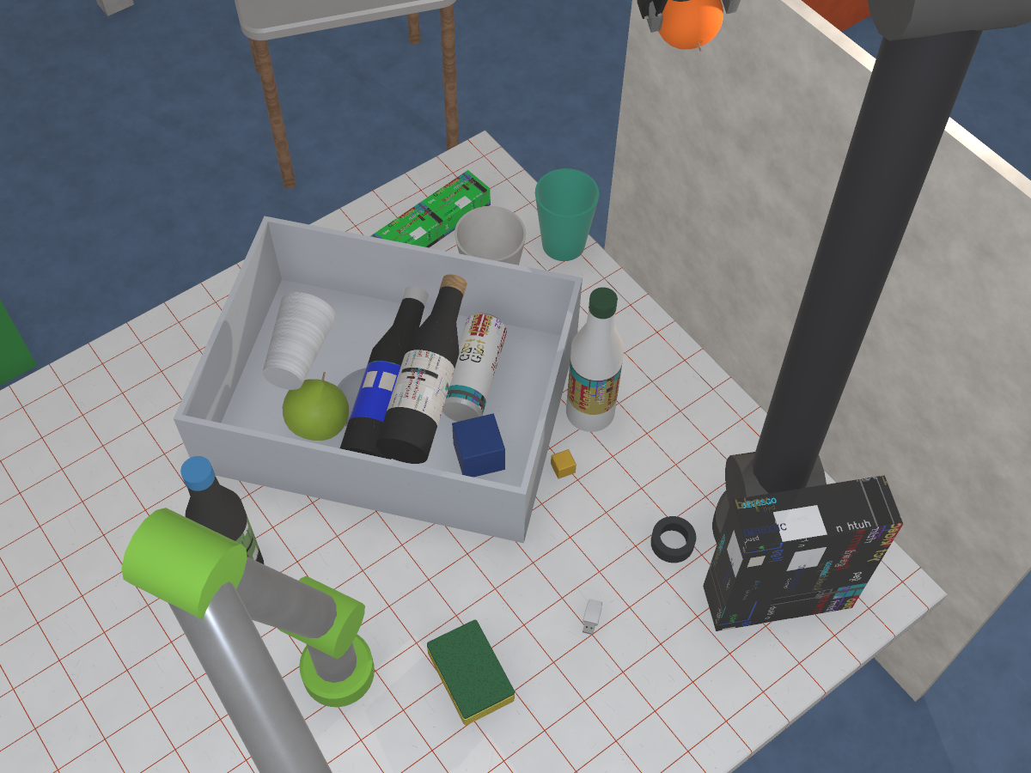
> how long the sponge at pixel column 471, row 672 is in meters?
0.10m.
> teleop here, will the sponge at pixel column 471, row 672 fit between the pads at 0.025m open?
No.
